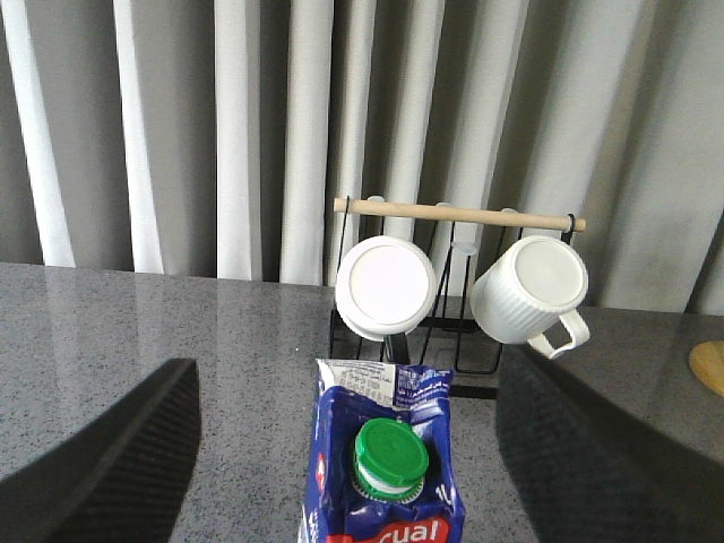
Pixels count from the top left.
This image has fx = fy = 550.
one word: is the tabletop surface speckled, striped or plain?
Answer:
Speckled
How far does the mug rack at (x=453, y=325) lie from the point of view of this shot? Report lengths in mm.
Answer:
662 millimetres
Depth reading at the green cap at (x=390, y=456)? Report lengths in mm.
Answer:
220 millimetres
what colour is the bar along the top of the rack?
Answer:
It's a light wood tan.
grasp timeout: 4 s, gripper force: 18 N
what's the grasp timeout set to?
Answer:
4 s
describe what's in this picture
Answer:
A blue pouch with a green screw cap stands on a speckled grey surface in front of a black wire rack holding white cups, with pale curtains behind and blurry dark gripper fingers at the lower edges.
